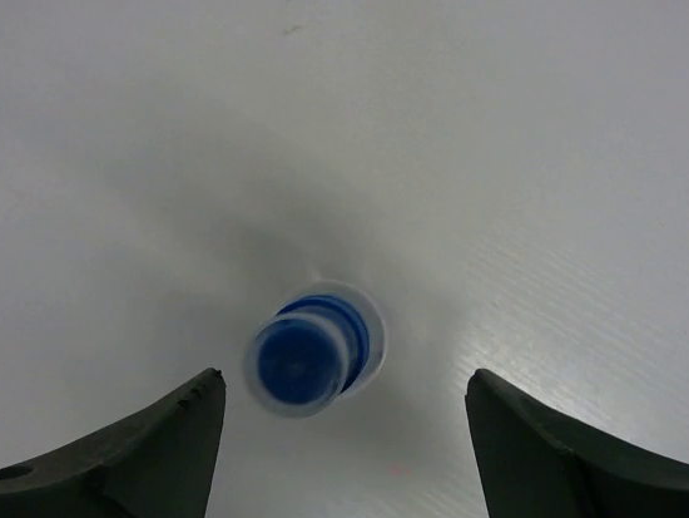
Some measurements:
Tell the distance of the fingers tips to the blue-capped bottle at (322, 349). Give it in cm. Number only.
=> 5.1
